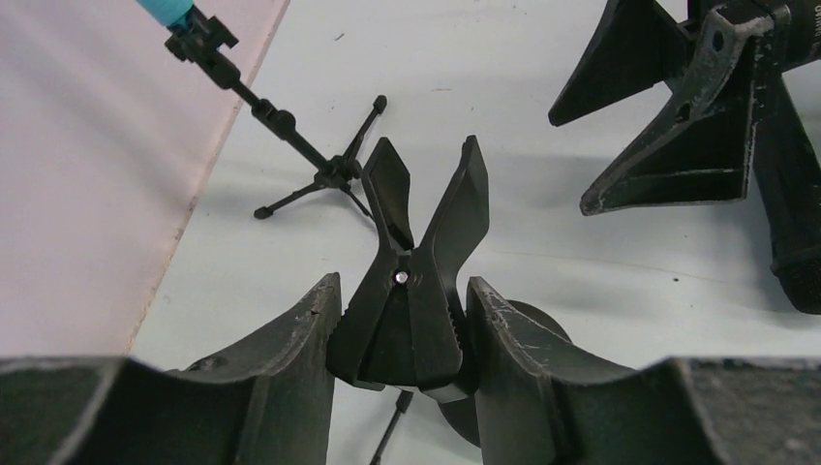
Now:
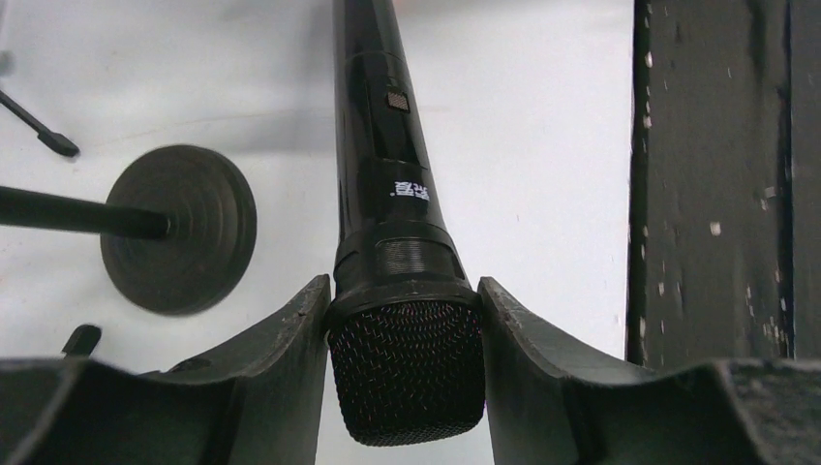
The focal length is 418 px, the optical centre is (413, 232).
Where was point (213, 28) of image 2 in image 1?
[529, 191]
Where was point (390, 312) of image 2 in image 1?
moved
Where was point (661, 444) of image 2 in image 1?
on the gripper
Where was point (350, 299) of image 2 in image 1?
moved
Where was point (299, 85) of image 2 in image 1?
[599, 244]
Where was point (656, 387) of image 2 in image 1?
on the gripper
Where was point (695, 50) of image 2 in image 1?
out of view
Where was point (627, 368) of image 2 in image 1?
on the gripper
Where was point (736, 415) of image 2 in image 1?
on the gripper
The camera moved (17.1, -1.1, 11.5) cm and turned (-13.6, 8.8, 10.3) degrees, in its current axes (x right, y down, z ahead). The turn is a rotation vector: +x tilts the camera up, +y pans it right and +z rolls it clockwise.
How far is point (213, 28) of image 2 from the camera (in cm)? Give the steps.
In image 1: (529, 191)
Lens distortion: small
With the camera's turn undone = (529, 191) rotated by (13.6, -8.8, -10.3) degrees = (448, 74)
Disparity in x = 448 - 213 = 235 px
Pixels from centre = 448 - 413 = 35 px
Depth = (focal length * move right - pixels from centre * move ahead) / disparity = (418 * 17.1 - 35 * 11.5) / 235 = (7147.8 - 402.5) / 235 = 6745.3 / 235 = 28.7 cm
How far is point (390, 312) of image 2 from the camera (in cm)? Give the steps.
In image 1: it moved, so can't triangulate
Depth by eye ≈ 11.2 cm
